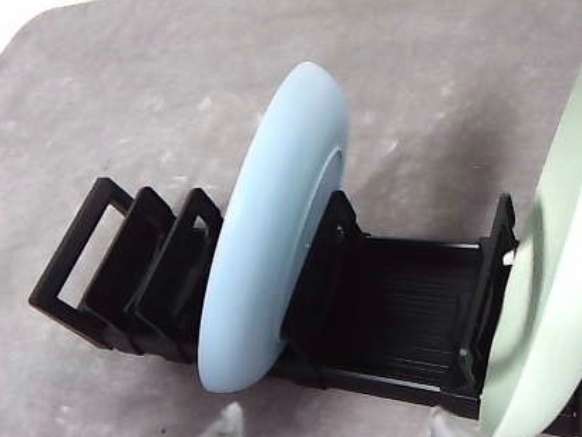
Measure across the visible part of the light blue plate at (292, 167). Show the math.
Physical size: about 17.7 cm
Opposite edges: (215, 390), (327, 73)
Size in pixels = sqrt((327 - 215)^2 + (390 - 73)^2) = 336 px
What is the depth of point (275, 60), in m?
0.64
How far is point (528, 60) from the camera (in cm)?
51.0
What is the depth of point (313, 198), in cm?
33.0
